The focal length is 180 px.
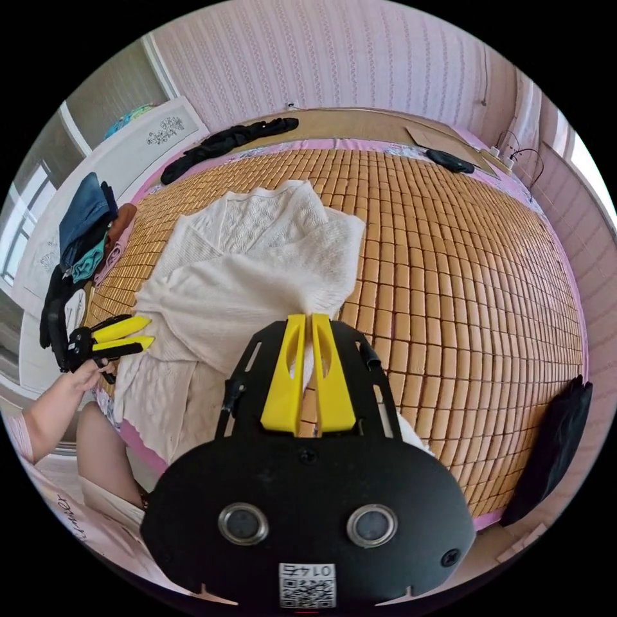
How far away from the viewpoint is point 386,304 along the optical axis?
218 mm

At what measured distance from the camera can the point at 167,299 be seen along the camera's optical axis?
25.9 centimetres

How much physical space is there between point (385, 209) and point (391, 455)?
1.134 ft

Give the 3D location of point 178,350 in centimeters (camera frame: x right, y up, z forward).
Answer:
(-19.4, -5.3, 22.3)

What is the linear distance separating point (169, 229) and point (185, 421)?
1.517 ft

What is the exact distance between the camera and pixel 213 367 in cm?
21.0

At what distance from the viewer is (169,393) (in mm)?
201

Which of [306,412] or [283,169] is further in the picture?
[283,169]

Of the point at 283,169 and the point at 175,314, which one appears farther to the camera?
the point at 283,169

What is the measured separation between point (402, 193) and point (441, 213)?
87 mm

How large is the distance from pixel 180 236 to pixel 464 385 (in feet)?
1.83

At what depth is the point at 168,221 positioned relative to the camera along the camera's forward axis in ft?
1.26

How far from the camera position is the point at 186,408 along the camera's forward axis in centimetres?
19.4

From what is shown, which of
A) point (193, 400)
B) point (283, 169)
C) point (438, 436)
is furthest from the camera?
point (283, 169)

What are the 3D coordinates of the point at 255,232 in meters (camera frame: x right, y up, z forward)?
(-0.095, 0.144, 0.288)

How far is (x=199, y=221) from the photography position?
1.088 ft

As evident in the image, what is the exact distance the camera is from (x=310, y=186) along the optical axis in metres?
0.29

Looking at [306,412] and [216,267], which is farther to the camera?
[216,267]

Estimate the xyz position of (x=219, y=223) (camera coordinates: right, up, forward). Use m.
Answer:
(-0.184, 0.186, 0.313)

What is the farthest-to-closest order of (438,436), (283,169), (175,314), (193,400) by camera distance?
1. (283,169)
2. (175,314)
3. (193,400)
4. (438,436)

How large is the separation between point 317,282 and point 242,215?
226mm

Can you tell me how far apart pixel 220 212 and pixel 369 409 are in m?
0.43

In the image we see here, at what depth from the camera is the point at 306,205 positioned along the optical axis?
26.4 cm
